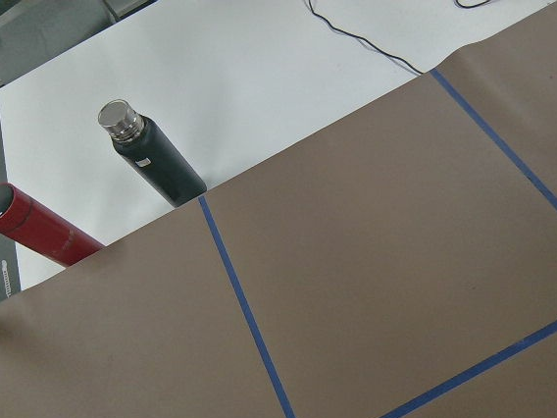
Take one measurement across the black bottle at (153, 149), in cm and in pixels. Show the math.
Actual span ≈ 6.6 cm
Edges: (135, 168), (166, 137)
Apparent span = √((166 - 135)² + (168 - 137)²) = 44 px
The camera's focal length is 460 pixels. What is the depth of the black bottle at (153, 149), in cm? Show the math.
Depth = focal length · actual span / apparent span = 460 · 6.6 / 44 = 69.0 cm
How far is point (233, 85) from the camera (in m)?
0.920
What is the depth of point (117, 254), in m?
0.677
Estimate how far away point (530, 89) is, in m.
0.635
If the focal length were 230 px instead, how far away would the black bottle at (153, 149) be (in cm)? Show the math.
Depth = focal length · actual span / apparent span = 230 · 6.6 / 44 = 34.5 cm
